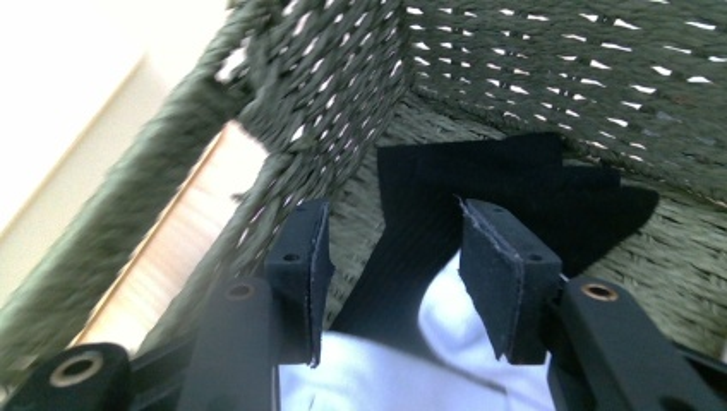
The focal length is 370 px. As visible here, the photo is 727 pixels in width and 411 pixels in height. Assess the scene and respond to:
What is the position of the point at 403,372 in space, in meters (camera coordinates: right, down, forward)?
(0.016, 0.066, 0.146)

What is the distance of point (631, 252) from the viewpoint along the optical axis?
155mm

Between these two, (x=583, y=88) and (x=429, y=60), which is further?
(x=429, y=60)

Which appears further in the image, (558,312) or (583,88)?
(583,88)

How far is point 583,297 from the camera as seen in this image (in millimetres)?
65

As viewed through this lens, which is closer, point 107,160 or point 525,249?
point 525,249

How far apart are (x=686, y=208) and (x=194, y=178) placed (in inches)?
9.91

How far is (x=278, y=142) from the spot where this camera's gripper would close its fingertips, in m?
0.05

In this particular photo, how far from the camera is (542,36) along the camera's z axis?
13.5cm

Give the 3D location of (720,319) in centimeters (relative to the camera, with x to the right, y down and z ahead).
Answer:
(13.6, 4.4, 14.1)

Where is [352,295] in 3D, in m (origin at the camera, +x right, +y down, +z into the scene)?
(-0.005, 0.042, 0.171)

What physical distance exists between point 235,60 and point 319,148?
2.28 inches

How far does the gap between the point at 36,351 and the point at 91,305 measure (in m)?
0.01

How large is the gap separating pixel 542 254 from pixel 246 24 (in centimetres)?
9.2

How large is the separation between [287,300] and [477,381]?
10.2 centimetres

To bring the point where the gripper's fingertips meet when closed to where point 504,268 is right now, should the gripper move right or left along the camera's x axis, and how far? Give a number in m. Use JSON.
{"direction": "right", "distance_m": 0.020}

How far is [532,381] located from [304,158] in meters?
0.12

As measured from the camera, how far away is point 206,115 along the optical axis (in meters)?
0.10

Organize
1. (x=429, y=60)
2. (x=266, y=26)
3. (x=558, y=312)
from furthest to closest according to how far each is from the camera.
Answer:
1. (x=429, y=60)
2. (x=266, y=26)
3. (x=558, y=312)

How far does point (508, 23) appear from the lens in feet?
0.45

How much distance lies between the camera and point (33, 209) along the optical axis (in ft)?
0.51

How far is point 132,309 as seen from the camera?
0.690ft

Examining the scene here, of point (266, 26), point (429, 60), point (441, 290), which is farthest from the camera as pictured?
point (429, 60)

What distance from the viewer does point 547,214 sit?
152 millimetres

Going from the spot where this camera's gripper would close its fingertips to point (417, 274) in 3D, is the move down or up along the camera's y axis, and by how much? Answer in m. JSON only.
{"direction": "down", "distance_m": 0.024}

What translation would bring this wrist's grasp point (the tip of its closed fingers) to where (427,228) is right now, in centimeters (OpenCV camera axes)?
(2.1, 0.5, 5.8)

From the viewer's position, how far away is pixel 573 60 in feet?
0.45
